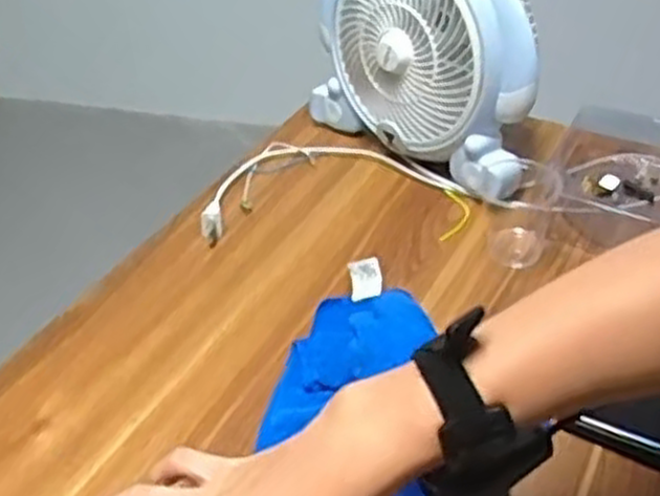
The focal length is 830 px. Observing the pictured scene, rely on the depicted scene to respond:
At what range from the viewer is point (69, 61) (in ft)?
7.676

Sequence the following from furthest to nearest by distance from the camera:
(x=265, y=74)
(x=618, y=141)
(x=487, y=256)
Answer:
(x=265, y=74)
(x=618, y=141)
(x=487, y=256)

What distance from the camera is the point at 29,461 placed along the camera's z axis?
0.600m

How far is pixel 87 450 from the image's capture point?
1.966 feet

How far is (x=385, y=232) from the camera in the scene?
0.767 meters

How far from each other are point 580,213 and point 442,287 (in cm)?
14.4

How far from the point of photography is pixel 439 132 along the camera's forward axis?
0.788 meters

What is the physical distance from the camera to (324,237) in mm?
772

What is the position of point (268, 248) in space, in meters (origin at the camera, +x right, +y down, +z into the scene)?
(-0.054, -0.003, 0.773)

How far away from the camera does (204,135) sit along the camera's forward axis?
2.484 meters

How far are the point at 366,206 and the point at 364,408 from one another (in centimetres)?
40.1

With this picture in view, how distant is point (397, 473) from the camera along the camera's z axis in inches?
15.85

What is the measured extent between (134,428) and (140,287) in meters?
0.152

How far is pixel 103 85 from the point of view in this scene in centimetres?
239.4

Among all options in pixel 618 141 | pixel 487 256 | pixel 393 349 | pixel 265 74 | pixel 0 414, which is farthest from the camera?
pixel 265 74

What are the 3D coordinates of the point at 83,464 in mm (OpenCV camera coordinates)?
(-160, 139, 592)

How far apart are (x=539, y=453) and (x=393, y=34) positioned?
444mm

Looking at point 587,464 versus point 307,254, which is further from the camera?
point 307,254

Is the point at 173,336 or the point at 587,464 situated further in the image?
the point at 173,336

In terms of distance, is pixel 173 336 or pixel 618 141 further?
pixel 618 141

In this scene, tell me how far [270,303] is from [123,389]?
132 mm

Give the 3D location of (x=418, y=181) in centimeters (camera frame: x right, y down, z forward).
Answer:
(8.9, -6.7, 81.7)

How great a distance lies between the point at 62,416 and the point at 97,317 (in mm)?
94
